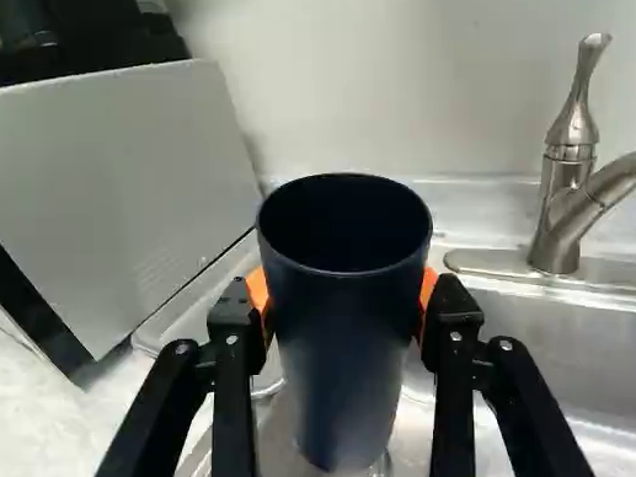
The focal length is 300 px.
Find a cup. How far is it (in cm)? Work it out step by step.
Pixel: (345, 237)
Endpoints: (336, 173), (377, 458)
Size in the image = √((377 - 336)² + (458 - 173)²) = 288 px
True size ≈ 17.0 cm
Distance from the camera = focal length · true size / size in the image = 300 · 17.0 / 288 = 17.7 cm
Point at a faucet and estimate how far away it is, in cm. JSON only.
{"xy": [577, 197], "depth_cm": 28.9}
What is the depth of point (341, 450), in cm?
16.5
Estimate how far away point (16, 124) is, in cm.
26.5
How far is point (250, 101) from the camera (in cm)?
56.6
